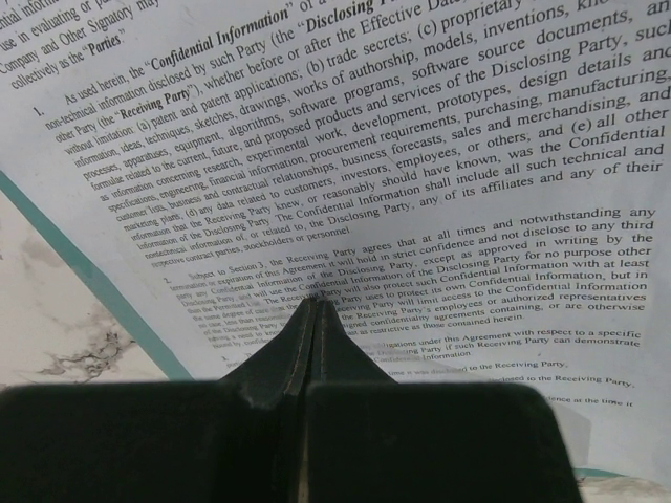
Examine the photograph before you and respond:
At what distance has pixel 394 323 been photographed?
152 millimetres

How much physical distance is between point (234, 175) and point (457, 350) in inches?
4.01

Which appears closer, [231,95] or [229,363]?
[231,95]

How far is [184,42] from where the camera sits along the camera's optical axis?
0.335 feet

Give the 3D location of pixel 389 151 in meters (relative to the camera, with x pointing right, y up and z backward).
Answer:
(0.014, 0.028, -0.111)

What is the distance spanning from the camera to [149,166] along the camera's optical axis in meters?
0.128

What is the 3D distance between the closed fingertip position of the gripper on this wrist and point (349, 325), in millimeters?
15

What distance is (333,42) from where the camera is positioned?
0.316 ft

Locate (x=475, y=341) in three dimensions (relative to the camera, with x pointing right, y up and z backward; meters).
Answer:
(0.050, -0.031, -0.150)

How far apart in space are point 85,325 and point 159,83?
136mm

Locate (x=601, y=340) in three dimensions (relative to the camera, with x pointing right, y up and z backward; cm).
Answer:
(8.9, -2.8, -13.7)

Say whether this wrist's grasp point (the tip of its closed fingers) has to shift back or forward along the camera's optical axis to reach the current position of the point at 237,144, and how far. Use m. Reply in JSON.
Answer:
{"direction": "back", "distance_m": 0.032}

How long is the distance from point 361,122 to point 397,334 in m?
0.082

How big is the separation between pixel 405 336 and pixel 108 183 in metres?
0.117

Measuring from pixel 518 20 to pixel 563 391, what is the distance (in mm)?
133

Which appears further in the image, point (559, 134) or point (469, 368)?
point (469, 368)

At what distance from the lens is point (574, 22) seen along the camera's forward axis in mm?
86

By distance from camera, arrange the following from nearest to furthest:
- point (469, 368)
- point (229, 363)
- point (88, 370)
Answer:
point (469, 368) < point (229, 363) < point (88, 370)

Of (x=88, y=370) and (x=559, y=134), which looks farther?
(x=88, y=370)

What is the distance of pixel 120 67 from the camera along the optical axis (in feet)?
0.359

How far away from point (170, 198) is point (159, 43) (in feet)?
0.159

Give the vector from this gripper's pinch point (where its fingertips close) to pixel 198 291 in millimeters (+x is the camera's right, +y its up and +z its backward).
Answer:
(-49, 5, -12)

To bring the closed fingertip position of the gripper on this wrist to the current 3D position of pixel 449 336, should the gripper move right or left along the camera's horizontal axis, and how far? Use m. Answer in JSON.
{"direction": "right", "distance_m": 0.047}

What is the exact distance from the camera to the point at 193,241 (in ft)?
0.477

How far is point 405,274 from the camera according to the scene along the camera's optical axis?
136 mm

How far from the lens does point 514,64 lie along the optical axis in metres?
0.093

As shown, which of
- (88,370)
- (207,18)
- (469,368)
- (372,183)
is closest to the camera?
(207,18)
